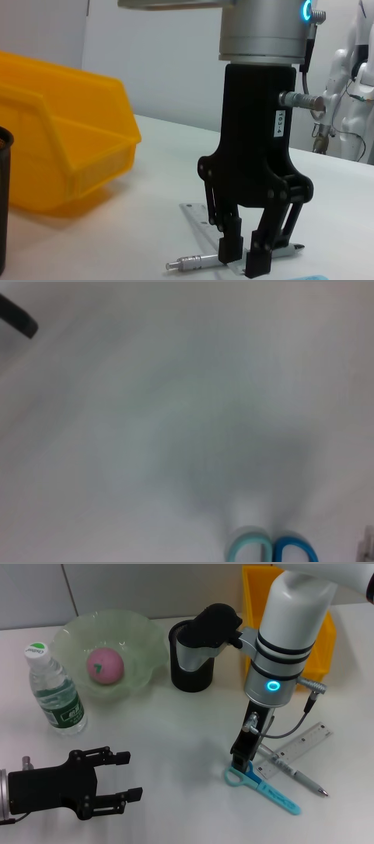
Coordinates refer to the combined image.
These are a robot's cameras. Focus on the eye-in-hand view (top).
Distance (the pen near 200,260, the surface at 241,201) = 10.9 centimeters
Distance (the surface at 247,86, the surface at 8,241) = 24.6 centimeters
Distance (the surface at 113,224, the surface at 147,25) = 50.2 centimeters
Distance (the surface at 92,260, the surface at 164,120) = 53.0 centimeters
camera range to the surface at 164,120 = 90.1 centimeters
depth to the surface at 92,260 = 39.1 centimeters
